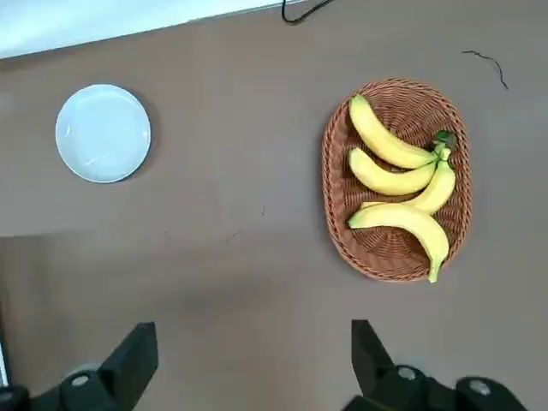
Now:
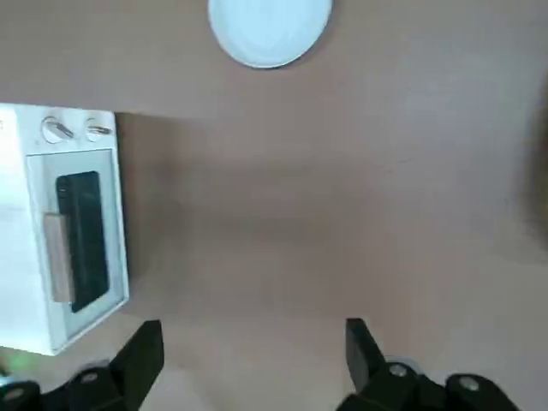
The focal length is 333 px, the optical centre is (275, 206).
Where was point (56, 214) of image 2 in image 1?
out of view
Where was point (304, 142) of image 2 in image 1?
[155, 232]
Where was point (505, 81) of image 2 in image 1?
[283, 162]
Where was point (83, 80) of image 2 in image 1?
out of view
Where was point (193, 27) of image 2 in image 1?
[46, 160]
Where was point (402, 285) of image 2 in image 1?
[261, 329]
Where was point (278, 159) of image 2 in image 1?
[138, 250]
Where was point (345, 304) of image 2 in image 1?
[222, 359]
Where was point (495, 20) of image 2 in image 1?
[263, 125]
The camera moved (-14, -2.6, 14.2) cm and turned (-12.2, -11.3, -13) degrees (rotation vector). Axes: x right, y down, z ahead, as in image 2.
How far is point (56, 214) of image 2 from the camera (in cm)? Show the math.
Same point in image 1: out of view, so can't triangulate
Depth ≈ 46.0 cm
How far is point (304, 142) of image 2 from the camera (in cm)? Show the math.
Same point in image 1: (155, 232)
Lens distortion: small
With the camera's turn undone = (155, 232) rotated by (12.2, 11.3, 13) degrees = (229, 142)
Shift in x = 229 - 304 = -75 px
Pixels from centre = 229 - 275 = -46 px
Depth = (focal length * move right - pixels from centre * move ahead) / shift = (333 * (-14) - (-46) * 14.2) / (-75) = (-4662 - (-653.2)) / (-75) = -4008.8 / (-75) = 53.5 cm
